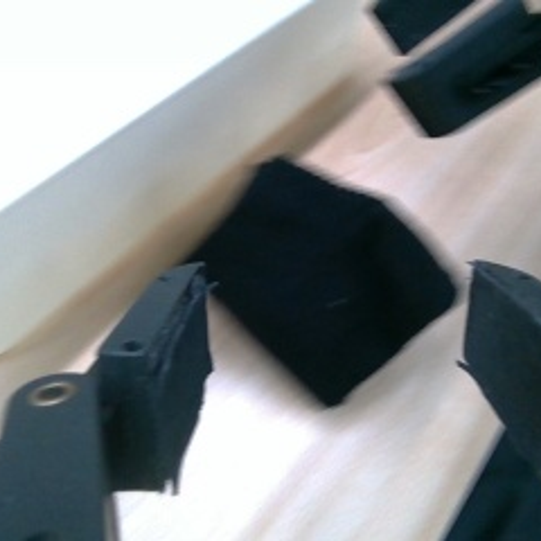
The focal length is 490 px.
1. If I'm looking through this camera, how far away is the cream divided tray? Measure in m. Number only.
0.276
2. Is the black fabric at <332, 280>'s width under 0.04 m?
no
